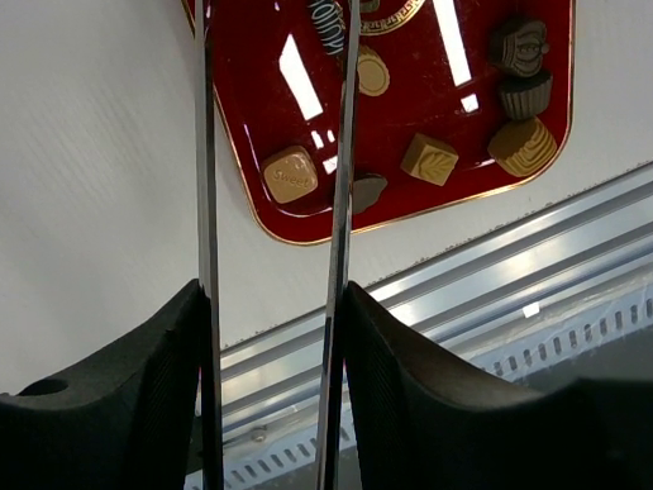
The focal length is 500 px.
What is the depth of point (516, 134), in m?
0.249
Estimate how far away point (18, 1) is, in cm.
21.3
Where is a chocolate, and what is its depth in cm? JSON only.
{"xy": [519, 46], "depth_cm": 23.0}
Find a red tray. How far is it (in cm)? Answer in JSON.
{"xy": [432, 98], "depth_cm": 25.2}
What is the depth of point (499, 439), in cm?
4.6
